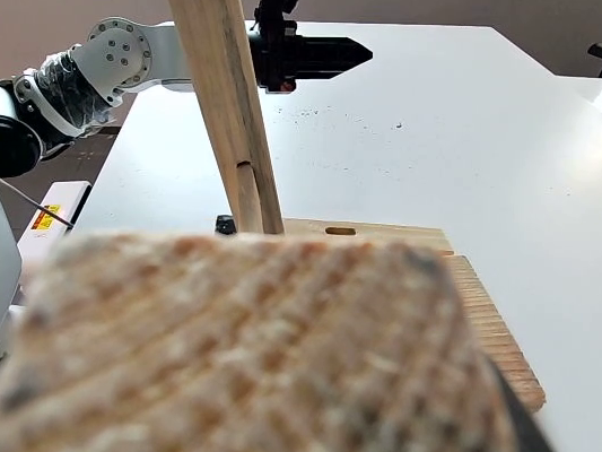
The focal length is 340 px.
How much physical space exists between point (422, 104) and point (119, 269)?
0.610 metres

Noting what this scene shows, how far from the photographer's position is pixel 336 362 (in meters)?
0.060

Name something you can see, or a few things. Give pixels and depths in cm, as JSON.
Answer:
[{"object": "board", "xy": [494, 323], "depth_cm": 24.9}]

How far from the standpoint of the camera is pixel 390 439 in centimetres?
5.6

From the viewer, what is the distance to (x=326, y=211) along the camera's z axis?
392mm

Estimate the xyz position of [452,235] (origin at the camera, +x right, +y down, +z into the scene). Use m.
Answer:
(0.162, 0.011, 0.379)

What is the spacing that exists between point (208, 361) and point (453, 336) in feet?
0.145

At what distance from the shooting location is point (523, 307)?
320mm

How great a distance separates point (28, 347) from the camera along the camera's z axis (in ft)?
0.187

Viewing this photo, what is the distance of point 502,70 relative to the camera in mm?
703

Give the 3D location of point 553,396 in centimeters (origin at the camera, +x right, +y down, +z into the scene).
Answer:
(19.2, 13.0, 26.6)

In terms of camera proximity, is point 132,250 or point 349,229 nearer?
point 132,250

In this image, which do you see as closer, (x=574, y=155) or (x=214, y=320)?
(x=214, y=320)

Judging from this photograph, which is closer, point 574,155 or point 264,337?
point 264,337

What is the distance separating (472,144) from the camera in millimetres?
512

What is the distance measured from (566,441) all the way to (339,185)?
0.306m

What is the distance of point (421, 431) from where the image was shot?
0.172 ft

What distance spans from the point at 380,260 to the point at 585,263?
401 millimetres
